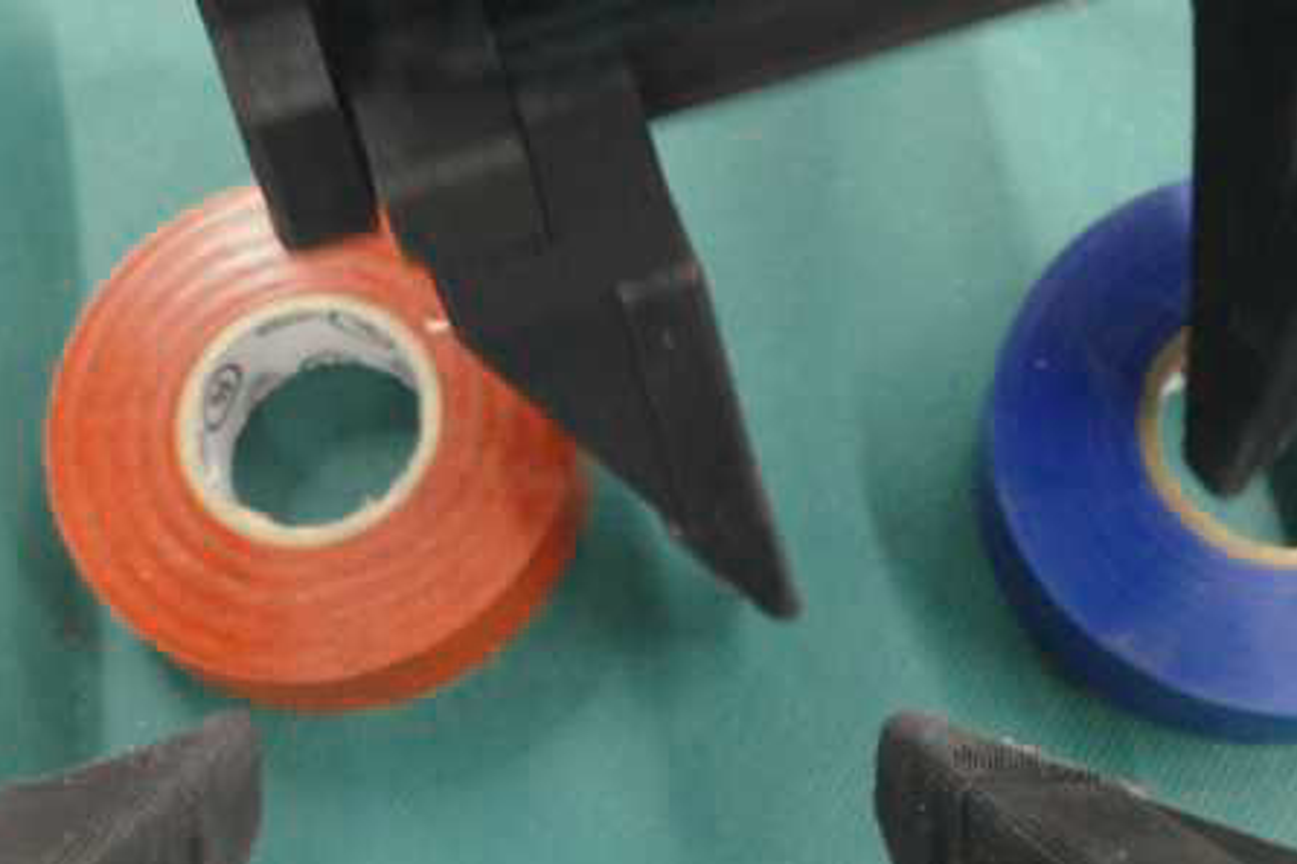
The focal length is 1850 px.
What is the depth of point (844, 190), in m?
0.272
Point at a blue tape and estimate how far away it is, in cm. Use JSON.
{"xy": [1199, 638], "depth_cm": 23.0}
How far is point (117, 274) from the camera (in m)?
0.259
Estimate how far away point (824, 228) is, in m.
0.270
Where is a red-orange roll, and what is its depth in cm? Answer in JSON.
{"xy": [364, 609], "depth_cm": 24.3}
